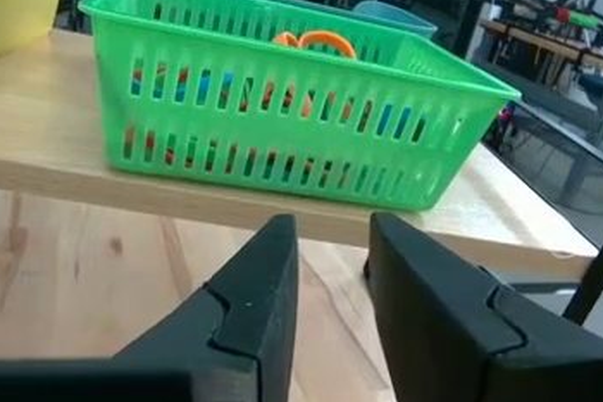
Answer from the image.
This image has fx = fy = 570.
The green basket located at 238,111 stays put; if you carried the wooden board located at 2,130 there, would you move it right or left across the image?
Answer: right
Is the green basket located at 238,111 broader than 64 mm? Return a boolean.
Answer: true
